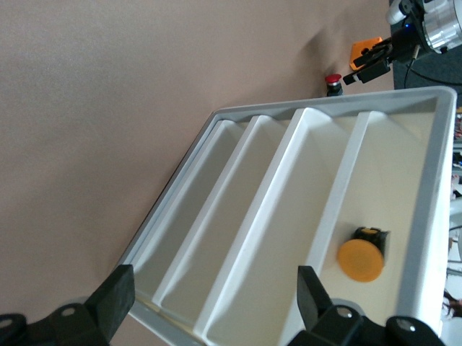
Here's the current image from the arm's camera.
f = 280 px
The side offset from the fingertips to the orange-capped button at (361, 258) works out to 13.3cm right.
To be level with the orange-capped button at (361, 258), the gripper must still advance 10.1cm.
